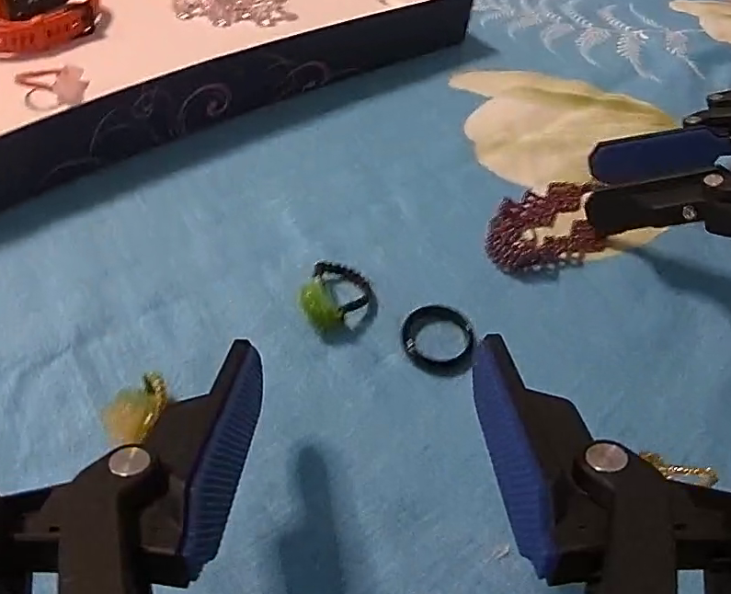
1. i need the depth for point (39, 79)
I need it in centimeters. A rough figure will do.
Roughly 23 cm.
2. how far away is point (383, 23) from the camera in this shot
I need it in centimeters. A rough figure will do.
Roughly 24 cm.
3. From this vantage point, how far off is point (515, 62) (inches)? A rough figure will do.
Roughly 11 in.
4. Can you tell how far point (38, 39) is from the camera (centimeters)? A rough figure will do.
Roughly 23 cm.
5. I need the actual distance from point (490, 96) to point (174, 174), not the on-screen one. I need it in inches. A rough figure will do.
Roughly 6 in.
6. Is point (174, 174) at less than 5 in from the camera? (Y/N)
N.
